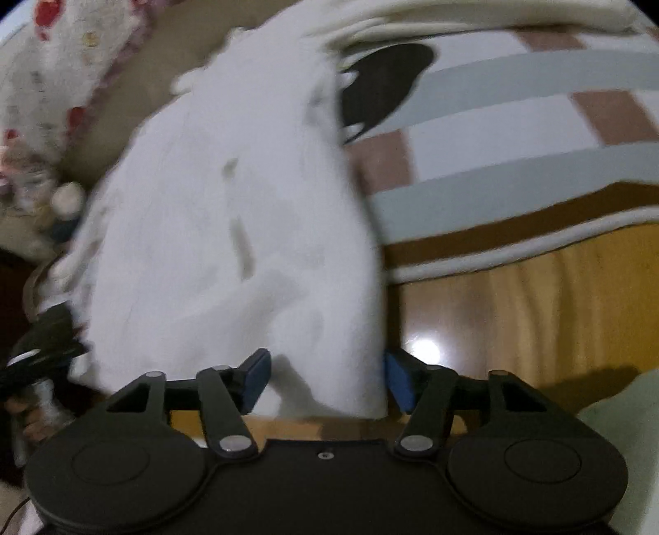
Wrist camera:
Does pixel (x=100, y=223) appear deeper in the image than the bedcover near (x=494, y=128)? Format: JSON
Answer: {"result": true}
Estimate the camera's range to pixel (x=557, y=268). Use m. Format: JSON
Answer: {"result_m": 0.119}
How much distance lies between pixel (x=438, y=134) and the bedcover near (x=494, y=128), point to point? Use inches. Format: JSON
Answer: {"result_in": 1.5}
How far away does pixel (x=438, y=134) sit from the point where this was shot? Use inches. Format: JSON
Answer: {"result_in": 7.0}
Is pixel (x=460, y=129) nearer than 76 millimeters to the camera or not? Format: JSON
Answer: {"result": false}
